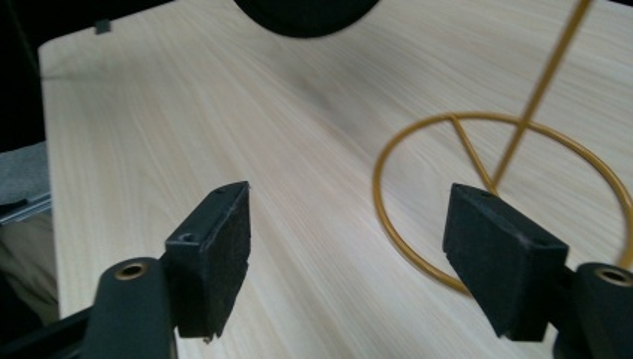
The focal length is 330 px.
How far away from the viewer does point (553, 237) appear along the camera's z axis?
6.9 centimetres

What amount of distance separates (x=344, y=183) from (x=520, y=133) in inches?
4.50

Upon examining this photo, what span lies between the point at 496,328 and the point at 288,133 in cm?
22.7

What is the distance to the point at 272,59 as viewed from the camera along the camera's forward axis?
1.195 ft

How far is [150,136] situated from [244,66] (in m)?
0.130

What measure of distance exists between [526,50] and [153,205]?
14.73 inches

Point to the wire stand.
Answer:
(399, 241)

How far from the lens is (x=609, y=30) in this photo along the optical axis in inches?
12.96

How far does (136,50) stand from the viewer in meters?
0.416

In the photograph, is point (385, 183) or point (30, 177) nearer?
point (385, 183)

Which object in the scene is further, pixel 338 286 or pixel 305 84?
pixel 305 84

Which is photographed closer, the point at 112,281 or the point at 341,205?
the point at 112,281

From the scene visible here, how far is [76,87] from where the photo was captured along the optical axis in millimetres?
369

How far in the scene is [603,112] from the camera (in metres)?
0.258

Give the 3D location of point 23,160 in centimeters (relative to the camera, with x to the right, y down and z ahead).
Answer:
(-116.3, -7.3, 127.9)

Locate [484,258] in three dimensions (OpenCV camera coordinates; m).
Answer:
(0.042, 0.020, 0.081)

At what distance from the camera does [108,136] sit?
0.998 ft

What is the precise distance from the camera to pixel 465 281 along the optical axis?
90mm
